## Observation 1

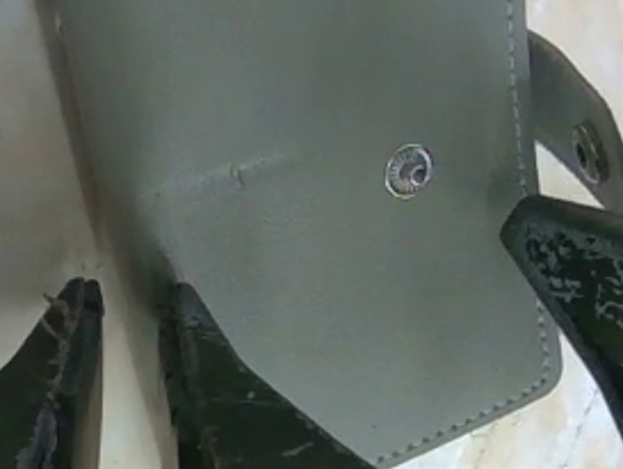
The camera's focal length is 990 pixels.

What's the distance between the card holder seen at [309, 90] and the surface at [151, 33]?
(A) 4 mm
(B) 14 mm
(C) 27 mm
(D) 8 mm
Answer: (C)
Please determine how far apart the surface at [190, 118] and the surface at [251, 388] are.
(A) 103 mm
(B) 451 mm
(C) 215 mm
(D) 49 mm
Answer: (D)
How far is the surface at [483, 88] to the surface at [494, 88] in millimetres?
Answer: 2 mm
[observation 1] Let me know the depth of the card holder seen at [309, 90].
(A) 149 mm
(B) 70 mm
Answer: (A)
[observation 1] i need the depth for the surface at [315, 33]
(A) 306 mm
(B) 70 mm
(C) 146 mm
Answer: (C)
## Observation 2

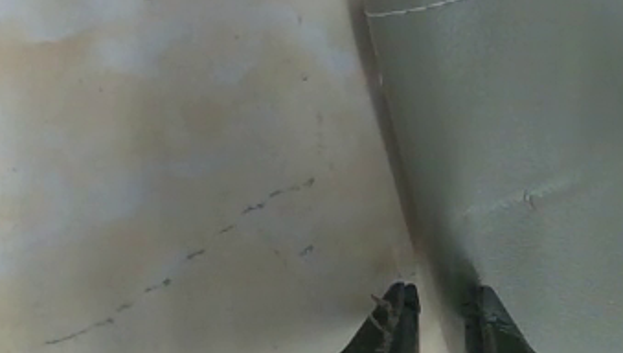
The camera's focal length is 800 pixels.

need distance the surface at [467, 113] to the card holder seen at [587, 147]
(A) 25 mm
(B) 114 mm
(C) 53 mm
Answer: (A)
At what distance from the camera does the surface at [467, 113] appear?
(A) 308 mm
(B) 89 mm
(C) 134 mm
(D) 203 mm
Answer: (C)
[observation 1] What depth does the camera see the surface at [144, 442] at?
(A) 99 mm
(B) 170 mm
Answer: (B)
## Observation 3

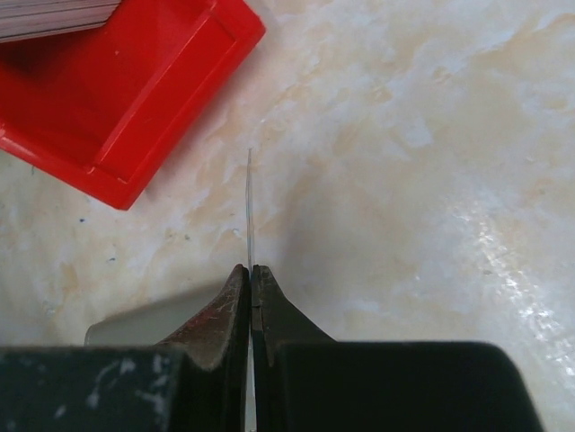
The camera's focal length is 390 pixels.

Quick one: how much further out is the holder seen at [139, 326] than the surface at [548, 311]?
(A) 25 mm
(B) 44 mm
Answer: (B)
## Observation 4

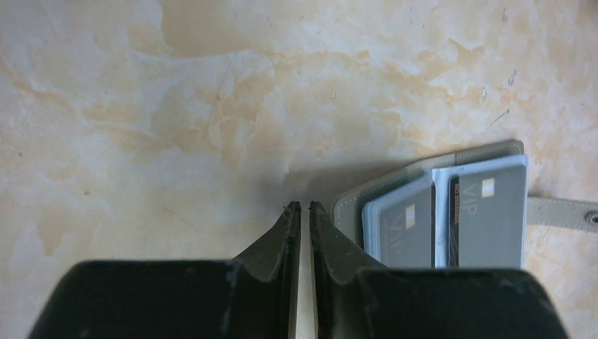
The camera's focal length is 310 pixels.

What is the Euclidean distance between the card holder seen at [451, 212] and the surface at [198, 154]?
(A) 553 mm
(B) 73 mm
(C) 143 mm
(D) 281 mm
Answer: (C)
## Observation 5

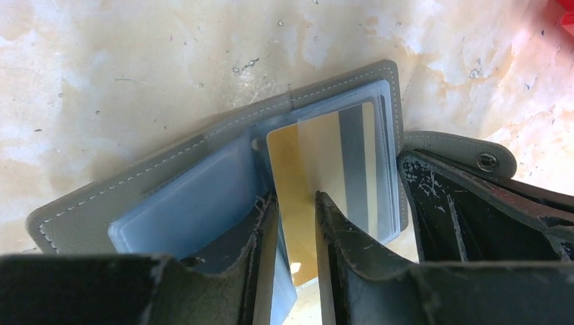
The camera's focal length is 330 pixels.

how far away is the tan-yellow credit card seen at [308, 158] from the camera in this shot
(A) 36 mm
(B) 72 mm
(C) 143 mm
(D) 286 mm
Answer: (C)
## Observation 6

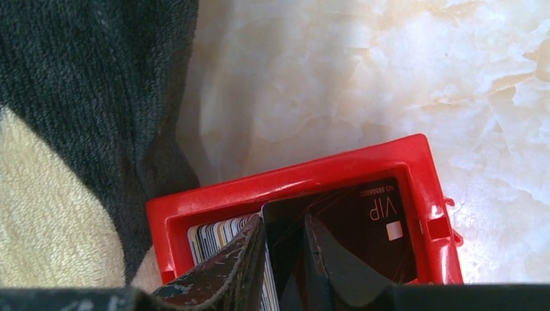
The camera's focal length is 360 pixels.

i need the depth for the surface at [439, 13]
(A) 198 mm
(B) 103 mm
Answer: (A)
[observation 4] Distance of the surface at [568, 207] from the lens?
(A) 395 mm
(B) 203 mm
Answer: (B)
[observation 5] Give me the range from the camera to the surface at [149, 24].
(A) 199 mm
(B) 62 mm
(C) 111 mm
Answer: (C)
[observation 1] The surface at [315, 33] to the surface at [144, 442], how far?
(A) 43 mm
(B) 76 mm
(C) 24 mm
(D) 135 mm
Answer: (B)
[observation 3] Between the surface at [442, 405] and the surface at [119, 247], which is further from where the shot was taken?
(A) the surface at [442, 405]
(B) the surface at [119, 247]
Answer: (B)
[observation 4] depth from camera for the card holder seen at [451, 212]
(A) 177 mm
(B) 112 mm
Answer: (A)
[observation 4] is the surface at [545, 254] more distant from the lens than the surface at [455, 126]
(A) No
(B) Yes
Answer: (B)
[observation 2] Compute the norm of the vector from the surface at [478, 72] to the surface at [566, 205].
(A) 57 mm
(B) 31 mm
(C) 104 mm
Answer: (B)
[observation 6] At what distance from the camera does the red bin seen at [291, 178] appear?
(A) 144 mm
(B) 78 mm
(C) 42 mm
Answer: (A)
